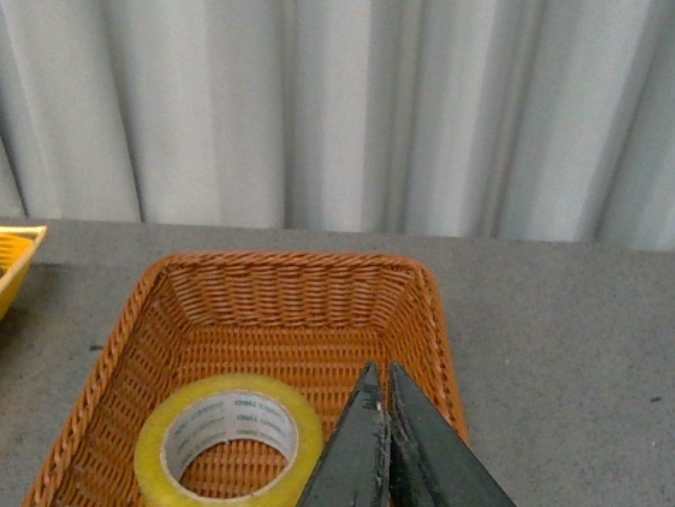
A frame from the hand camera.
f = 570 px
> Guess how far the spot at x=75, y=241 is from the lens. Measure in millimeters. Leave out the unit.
634
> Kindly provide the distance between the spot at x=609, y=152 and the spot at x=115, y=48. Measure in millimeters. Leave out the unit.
532
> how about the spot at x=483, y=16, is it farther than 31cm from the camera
yes
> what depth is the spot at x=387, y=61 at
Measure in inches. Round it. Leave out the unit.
23
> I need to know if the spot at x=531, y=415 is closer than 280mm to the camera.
no
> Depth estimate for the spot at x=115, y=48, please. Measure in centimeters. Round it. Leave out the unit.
57
